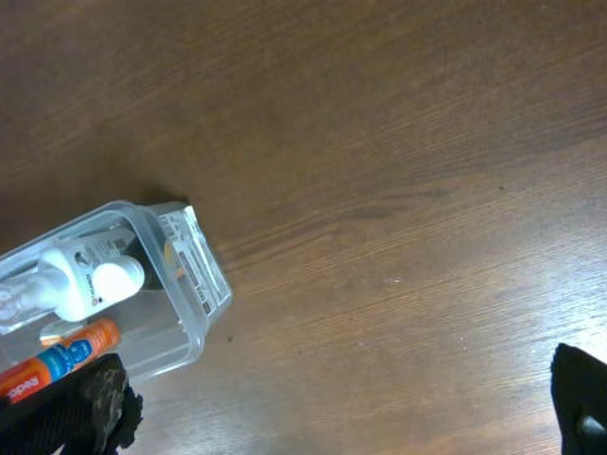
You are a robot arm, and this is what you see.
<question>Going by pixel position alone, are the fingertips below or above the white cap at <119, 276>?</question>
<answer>below</answer>
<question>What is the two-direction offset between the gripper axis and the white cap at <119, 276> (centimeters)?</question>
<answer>left 14.3 cm, then down 7.9 cm</answer>
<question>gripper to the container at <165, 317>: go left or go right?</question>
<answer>left</answer>
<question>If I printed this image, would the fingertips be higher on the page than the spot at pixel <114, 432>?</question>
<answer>yes</answer>
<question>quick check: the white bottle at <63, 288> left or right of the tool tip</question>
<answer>left</answer>
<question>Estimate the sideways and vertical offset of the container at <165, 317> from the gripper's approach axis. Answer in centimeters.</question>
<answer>left 16.4 cm, then down 19.0 cm</answer>
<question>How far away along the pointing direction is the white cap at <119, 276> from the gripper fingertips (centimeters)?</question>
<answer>about 17.3 cm</answer>
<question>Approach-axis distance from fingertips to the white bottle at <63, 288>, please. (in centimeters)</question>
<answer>about 18.3 cm</answer>
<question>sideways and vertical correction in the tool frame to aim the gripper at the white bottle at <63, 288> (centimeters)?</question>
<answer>left 19.4 cm, then down 9.7 cm</answer>
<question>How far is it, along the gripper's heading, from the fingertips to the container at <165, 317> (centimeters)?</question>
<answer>about 27.1 cm</answer>
